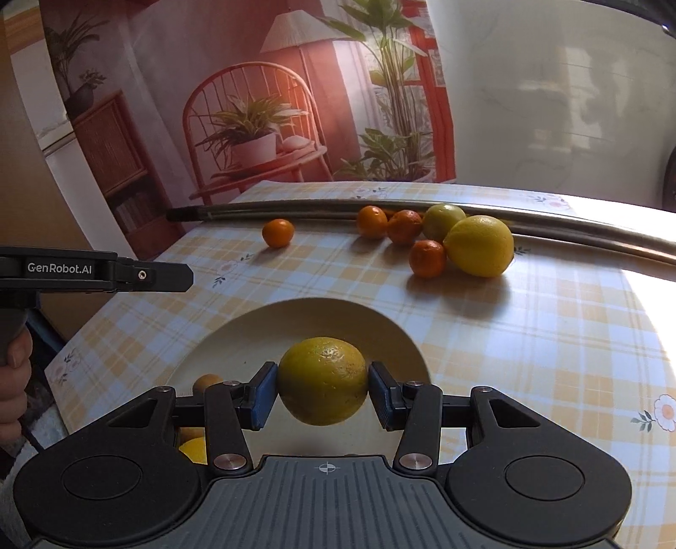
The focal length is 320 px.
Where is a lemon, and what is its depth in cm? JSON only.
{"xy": [322, 374], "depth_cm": 12.8}
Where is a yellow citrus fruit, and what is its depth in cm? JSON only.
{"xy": [440, 218], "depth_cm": 28.9}
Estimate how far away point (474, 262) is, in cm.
24.6
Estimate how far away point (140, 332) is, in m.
0.342
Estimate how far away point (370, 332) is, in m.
0.229
